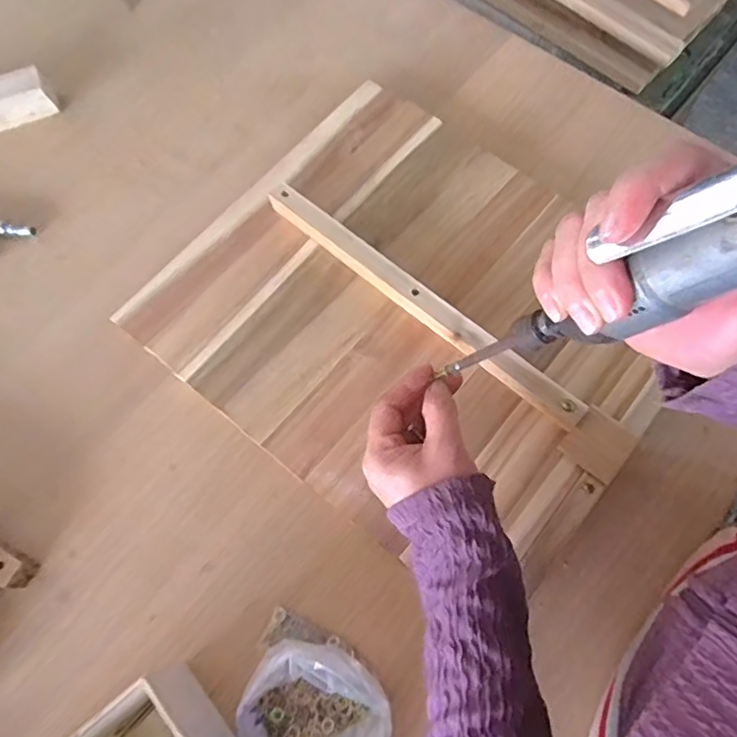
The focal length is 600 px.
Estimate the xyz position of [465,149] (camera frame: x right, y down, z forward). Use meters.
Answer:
(0.097, -0.217, 0.587)

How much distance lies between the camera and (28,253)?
60.7cm

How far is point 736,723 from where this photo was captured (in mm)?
215

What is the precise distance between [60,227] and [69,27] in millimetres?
258

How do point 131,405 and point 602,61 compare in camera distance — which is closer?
point 131,405

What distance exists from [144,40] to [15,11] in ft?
0.457

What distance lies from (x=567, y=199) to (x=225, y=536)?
423 millimetres

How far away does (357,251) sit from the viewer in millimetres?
526

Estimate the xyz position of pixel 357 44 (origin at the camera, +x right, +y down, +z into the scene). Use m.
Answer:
(-0.010, -0.354, 0.661)

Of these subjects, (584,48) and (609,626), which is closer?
(609,626)

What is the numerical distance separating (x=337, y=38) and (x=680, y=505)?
59.4 cm

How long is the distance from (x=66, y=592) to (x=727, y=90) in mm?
1988

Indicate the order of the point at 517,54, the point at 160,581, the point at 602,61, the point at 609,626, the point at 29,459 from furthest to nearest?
1. the point at 602,61
2. the point at 517,54
3. the point at 29,459
4. the point at 160,581
5. the point at 609,626

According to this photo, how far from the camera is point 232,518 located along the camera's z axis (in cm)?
50.2

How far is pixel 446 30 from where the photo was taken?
64.3 cm

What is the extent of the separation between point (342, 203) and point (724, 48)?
592 mm

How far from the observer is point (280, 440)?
0.503 metres

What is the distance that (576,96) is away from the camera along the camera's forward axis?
0.613 m

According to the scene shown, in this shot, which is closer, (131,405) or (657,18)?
(131,405)

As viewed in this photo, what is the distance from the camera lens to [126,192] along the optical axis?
24.80 inches

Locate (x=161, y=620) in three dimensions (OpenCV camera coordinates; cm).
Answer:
(-15.5, 19.2, 47.9)

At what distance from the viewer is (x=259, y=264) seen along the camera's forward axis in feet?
1.844

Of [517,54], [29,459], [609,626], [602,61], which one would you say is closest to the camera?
[609,626]
